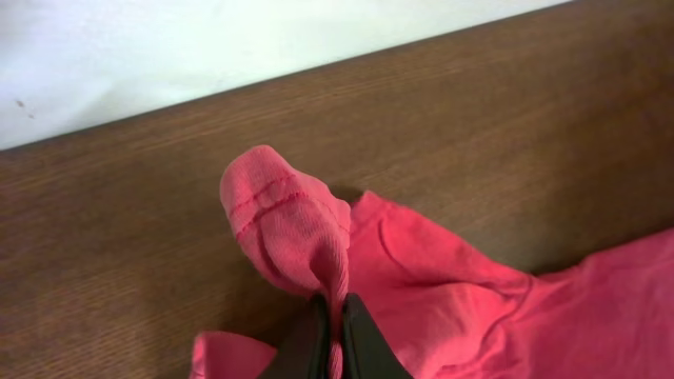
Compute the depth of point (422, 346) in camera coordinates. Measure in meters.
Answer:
About 0.184m.
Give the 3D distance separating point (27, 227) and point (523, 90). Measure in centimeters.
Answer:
About 34.7cm.
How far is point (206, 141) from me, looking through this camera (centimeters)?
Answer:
About 21.6cm.
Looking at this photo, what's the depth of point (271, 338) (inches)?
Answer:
About 7.5in.
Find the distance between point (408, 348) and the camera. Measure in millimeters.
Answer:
About 184mm.
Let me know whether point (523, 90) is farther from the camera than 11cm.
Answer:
Yes.
